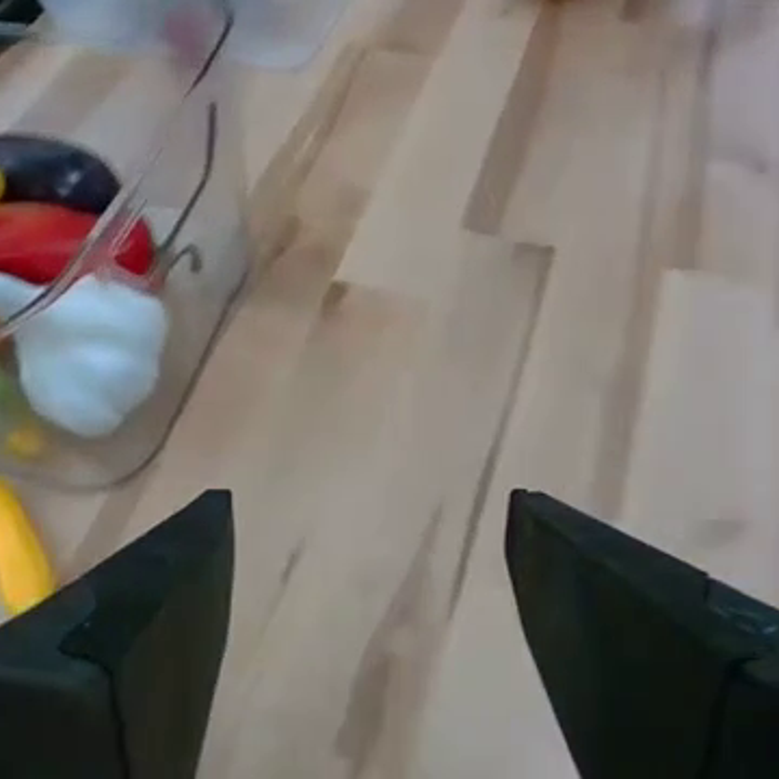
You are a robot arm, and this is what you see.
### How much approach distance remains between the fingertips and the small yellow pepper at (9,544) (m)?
0.118 metres

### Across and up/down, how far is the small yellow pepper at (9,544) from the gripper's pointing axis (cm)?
left: 11.7 centimetres and down: 7.8 centimetres

